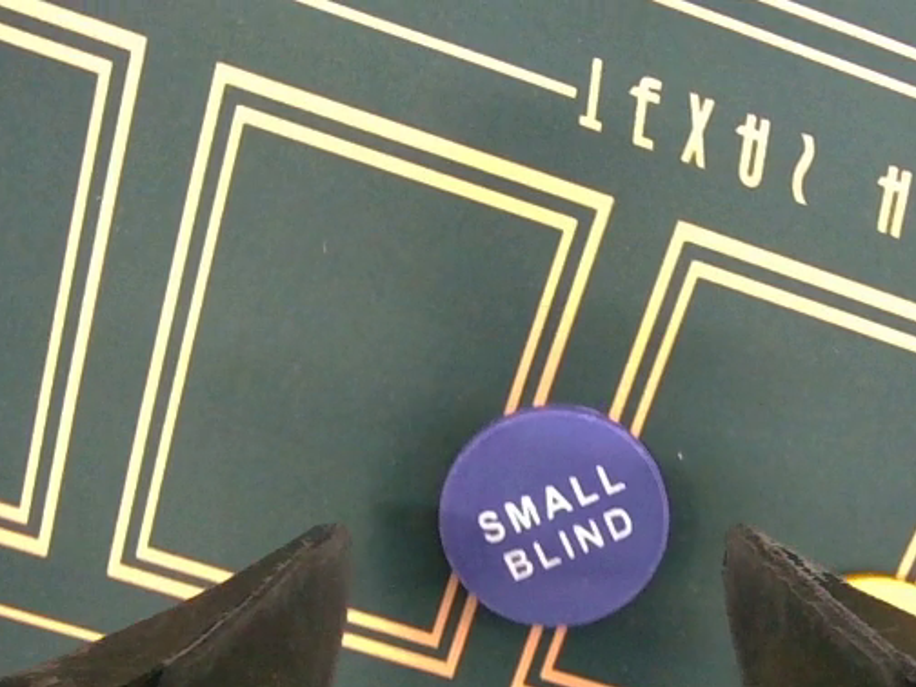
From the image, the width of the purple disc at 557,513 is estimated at 0.047 m.
